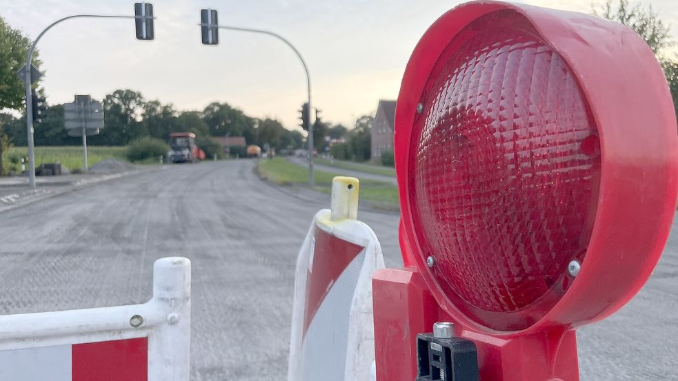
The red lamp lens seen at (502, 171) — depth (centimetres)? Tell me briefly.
Roughly 52.7cm.
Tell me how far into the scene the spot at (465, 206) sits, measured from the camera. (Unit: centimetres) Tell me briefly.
Roughly 53.5cm.
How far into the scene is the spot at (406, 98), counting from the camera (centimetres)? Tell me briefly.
Roughly 55.3cm.
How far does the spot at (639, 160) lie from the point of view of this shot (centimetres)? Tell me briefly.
It's roughly 51.1cm from the lens.
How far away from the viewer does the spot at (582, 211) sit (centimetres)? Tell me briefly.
The camera is 51.8cm from the spot at (582, 211).
